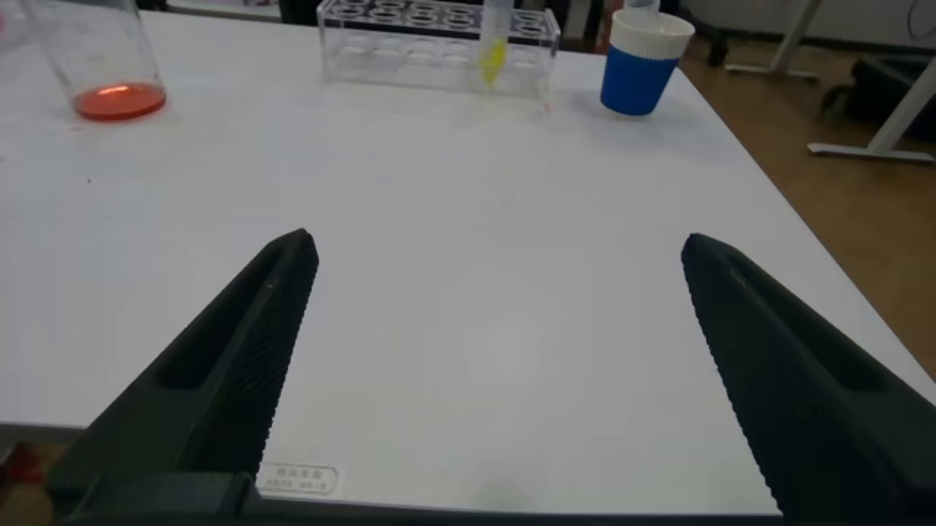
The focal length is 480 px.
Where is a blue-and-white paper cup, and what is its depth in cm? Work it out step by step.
Position in the image: (645, 51)
Edges: (607, 58), (672, 68)
Apparent size = sqrt((672 - 607)**2 + (68 - 58)**2) = 66 px
Actual size ~ 6.2 cm
Distance from the camera = focal length * actual size / apparent size = 480 * 6.2 / 66 = 45.1 cm
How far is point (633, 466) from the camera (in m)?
0.225
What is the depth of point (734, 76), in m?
2.667
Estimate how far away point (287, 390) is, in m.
0.238
